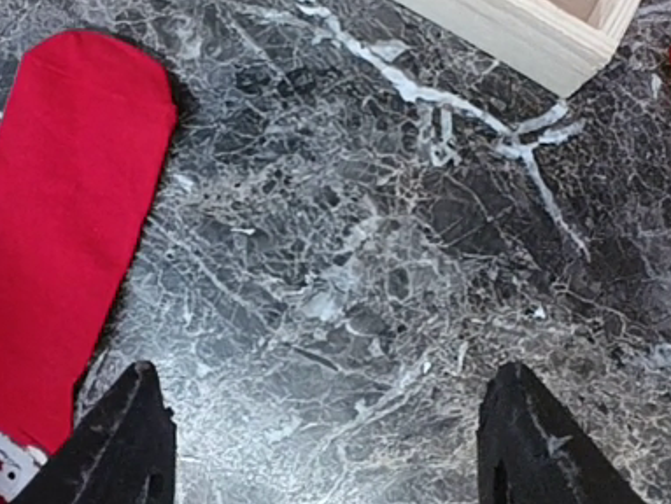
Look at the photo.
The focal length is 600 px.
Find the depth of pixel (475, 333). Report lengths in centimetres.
about 20.9 cm
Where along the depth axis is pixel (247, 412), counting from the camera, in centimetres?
about 22.0 cm
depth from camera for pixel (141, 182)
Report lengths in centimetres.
about 21.9 cm
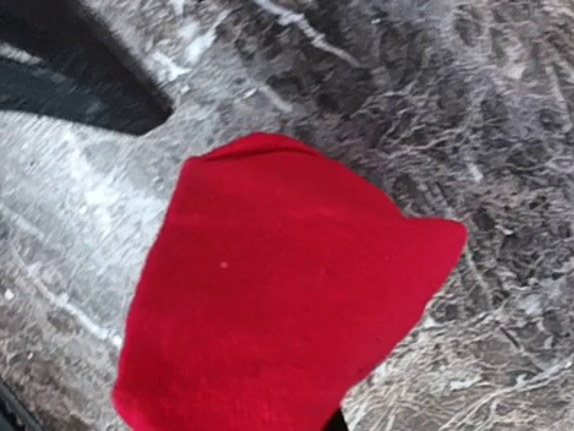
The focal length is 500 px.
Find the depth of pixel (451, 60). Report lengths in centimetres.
about 20.4 cm
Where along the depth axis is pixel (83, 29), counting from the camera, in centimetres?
about 8.4 cm
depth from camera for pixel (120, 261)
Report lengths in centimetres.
about 22.0 cm
